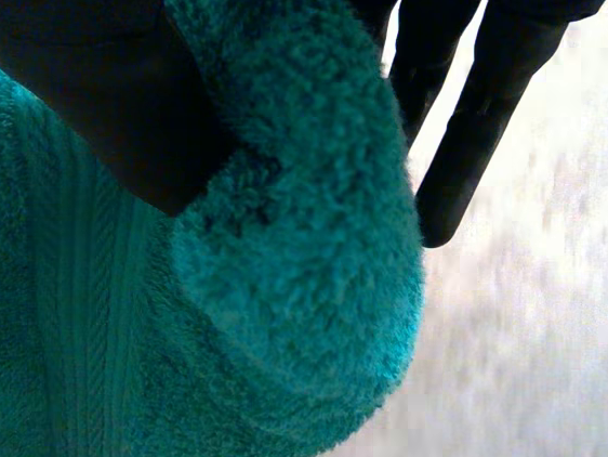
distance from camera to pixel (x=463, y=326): 54 cm
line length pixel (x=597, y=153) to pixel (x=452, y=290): 34 cm
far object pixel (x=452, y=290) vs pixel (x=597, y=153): pixel (x=597, y=153)
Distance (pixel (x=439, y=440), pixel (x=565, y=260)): 30 cm
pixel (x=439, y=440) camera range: 49 cm
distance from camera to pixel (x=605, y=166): 65 cm
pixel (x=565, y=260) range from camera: 59 cm
